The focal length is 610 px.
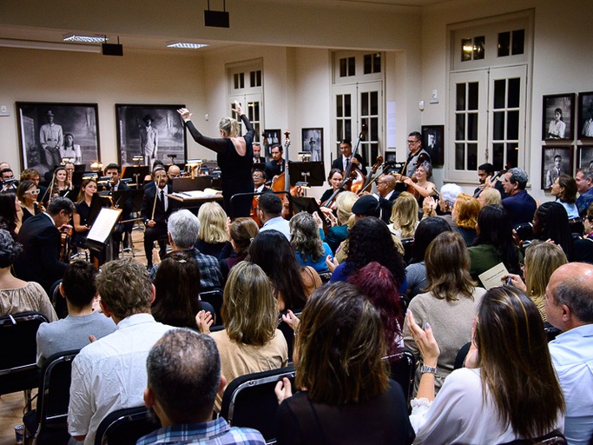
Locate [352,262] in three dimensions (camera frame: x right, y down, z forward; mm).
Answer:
(329, 230, 3560)

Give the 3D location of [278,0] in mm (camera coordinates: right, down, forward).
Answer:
(-272, -3322, 9165)

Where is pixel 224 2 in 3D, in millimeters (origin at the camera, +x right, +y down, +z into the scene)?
(-974, -2978, 8299)

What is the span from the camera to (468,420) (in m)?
1.80

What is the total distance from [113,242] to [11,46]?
687 cm

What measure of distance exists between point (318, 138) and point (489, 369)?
11.1 meters

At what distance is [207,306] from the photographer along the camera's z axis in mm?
3215

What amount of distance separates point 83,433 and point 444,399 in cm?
138

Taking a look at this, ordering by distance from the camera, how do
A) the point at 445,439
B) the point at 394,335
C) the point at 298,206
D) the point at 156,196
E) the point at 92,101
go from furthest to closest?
the point at 92,101
the point at 156,196
the point at 298,206
the point at 394,335
the point at 445,439

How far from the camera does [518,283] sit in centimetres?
337

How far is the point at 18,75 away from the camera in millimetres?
14138

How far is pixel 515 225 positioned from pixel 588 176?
1.51 m

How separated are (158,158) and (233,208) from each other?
1016cm

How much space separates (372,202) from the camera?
464cm

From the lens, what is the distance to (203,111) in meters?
16.5

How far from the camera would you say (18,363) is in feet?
10.6

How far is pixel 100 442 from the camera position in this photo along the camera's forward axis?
6.76 ft

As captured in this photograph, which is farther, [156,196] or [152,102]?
[152,102]

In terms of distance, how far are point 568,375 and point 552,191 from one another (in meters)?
4.86

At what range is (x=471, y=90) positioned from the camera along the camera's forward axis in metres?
9.76

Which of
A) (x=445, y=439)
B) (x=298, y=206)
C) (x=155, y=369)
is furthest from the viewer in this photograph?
(x=298, y=206)

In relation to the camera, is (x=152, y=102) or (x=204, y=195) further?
(x=152, y=102)

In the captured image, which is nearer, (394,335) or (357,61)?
(394,335)
